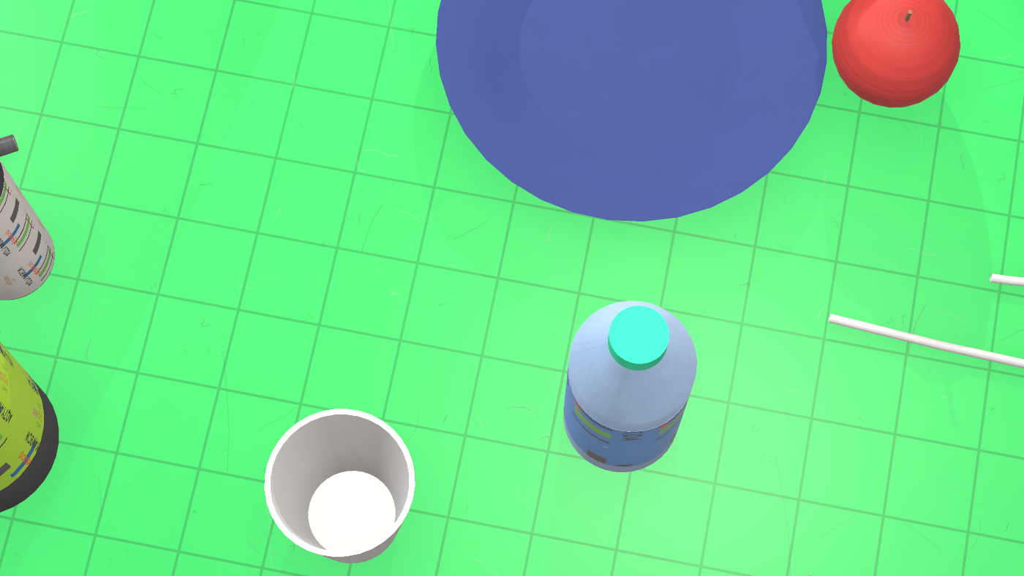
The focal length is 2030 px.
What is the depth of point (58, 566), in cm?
113.9
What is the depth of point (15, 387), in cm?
105.9
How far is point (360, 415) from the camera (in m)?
1.072
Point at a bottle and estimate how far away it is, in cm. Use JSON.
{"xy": [627, 385], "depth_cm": 102.6}
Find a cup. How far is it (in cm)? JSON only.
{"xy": [340, 484], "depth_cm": 114.9}
